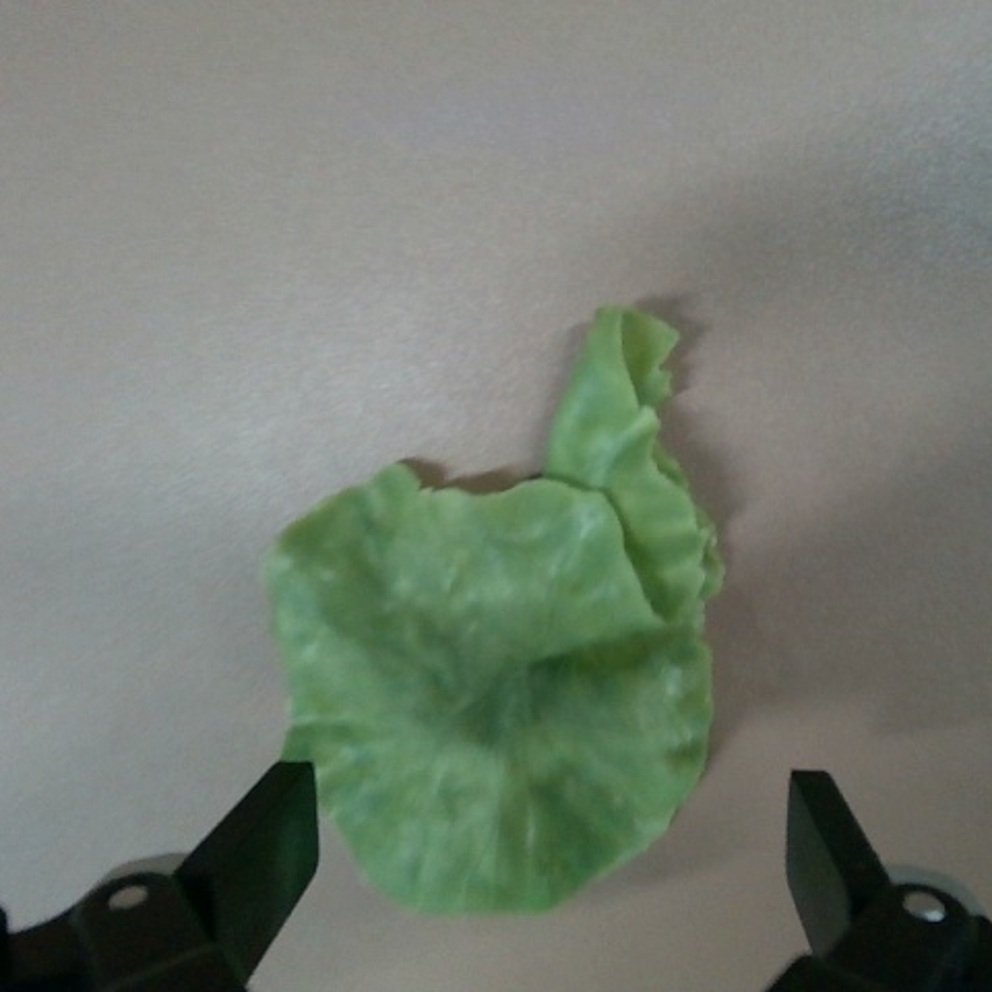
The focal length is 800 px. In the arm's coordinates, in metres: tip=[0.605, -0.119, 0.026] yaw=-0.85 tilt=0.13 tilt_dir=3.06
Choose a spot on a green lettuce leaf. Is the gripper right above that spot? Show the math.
Green lettuce leaf: pixel (503, 703)
Where the gripper would land: (566, 762)
Gap right in the picture ≈ -0.014 m
Gap up in the picture ≈ 0.015 m
Picture right, in the arm's axes = (cos(yaw), sin(yaw)) = (cos(-0.85), sin(-0.85)) = (0.660, -0.751)
Picture up, in the arm's axes = (-sin(yaw), cos(yaw)) = (0.751, 0.660)
Move = gap right · picture right + gap up · picture up = -0.014 · (0.660, -0.751) + 0.015 · (0.751, 0.660) = (0.002, 0.020) m
Goal = tip + move = (0.605, -0.119) + (0.002, 0.020) = (0.607, -0.099) m
Distance to move = √(0.002² + 0.020²) = 0.02010 m
Lined up (within 0.02 m)? 0.02010 ≥ 0.02, so no
